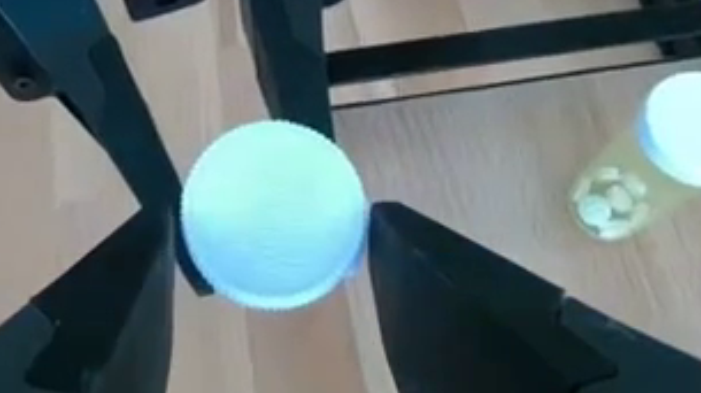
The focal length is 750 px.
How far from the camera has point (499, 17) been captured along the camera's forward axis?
0.434 m

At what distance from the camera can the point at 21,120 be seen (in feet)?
1.263

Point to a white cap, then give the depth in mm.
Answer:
(272,212), 106 mm

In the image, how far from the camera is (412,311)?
96mm

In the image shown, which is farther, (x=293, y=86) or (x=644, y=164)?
(x=644, y=164)

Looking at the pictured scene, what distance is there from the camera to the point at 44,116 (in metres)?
0.387

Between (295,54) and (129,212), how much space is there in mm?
243

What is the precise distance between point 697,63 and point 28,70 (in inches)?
8.08

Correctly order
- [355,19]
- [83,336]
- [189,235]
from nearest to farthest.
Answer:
[83,336] < [189,235] < [355,19]

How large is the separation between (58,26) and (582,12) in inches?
13.94

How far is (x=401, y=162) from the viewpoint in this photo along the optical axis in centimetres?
23.8

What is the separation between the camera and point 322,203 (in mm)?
108

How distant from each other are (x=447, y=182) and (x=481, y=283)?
158 millimetres

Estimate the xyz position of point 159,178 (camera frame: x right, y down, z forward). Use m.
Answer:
(-0.043, -0.004, 0.161)

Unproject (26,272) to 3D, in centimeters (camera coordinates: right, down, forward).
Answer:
(-16.5, 4.0, 35.8)

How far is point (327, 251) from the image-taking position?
0.107 meters

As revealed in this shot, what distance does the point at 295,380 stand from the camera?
0.355 meters

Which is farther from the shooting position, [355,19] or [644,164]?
[355,19]
